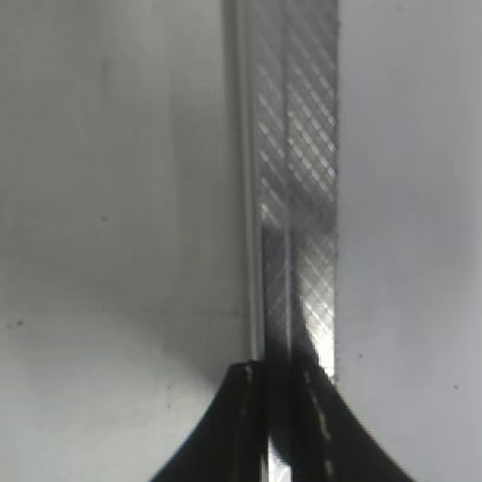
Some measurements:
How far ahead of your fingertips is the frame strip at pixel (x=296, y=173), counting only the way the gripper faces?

7 millimetres.

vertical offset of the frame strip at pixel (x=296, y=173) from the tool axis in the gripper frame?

Up: 52 millimetres.

